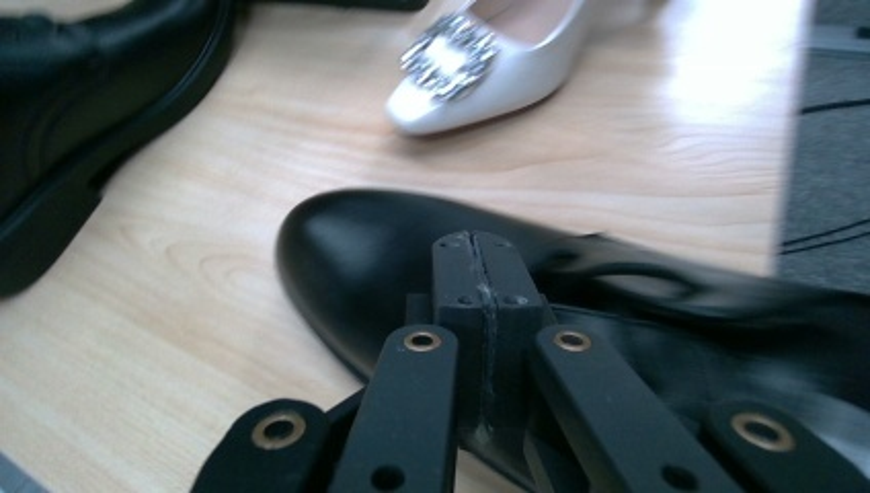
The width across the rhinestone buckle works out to 0.045 m.
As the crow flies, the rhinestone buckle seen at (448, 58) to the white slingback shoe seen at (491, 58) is 0.024 m.
